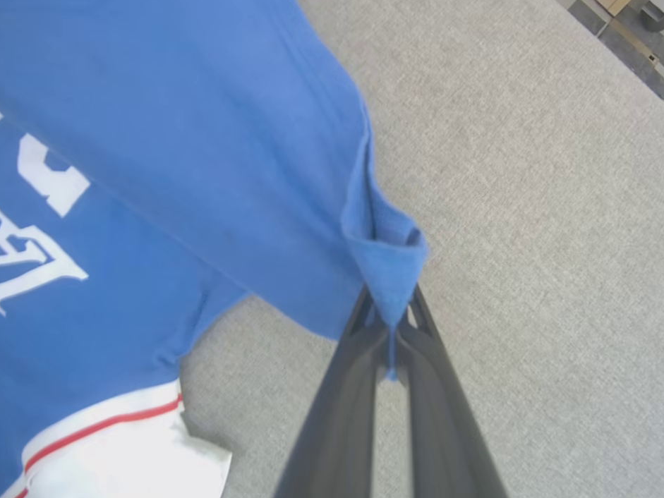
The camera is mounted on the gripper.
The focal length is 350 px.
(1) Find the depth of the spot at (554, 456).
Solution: 7.5 inches
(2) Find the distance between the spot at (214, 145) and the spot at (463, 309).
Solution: 6.6 inches
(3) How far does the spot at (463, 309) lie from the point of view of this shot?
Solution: 7.8 inches
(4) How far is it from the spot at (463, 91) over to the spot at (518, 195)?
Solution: 2.9 inches
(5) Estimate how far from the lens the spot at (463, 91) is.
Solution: 8.3 inches
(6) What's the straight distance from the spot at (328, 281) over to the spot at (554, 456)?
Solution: 6.8 inches
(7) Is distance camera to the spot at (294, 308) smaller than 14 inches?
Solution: Yes
